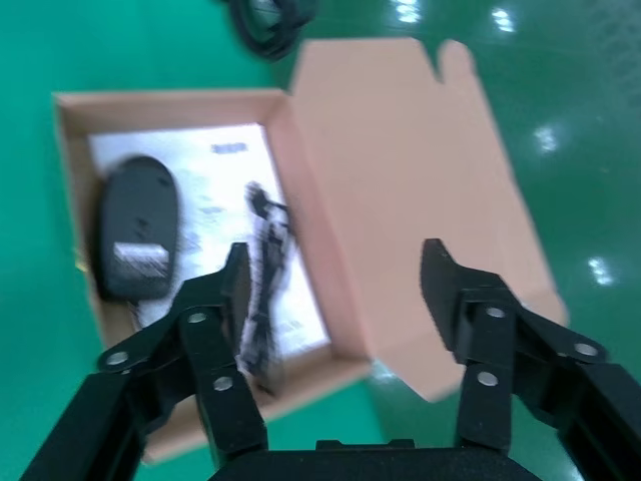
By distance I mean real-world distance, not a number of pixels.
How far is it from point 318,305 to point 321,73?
0.217 meters

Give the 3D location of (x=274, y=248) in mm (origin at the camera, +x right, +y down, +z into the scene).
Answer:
(-41, 7, 386)

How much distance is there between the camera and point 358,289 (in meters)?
0.364

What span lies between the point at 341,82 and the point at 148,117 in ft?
0.596

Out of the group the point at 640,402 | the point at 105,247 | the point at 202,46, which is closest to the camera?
the point at 640,402

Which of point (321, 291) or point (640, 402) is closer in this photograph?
point (640, 402)

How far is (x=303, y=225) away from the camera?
15.56 inches

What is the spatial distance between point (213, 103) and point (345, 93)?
12.7 cm

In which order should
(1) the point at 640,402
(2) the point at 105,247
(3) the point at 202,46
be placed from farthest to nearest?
(3) the point at 202,46 → (2) the point at 105,247 → (1) the point at 640,402

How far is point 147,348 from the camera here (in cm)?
10.1

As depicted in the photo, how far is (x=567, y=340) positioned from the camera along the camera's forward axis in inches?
4.15

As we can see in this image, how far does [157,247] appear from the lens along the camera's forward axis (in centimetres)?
32.2

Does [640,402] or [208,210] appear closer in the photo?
[640,402]

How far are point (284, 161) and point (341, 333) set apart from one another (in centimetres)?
16.4

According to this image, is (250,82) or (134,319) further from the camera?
(250,82)

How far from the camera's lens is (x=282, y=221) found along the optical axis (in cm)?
40.0

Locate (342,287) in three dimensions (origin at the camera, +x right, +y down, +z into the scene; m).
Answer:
(0.018, 0.039, 0.368)

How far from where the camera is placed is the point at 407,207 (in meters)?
0.416

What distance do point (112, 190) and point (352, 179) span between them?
199mm

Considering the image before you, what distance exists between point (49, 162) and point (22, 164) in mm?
17

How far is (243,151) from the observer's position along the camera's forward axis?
406mm

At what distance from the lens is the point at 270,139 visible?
16.49 inches

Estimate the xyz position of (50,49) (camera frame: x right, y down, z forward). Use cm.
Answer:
(-21.6, -15.3, 34.3)
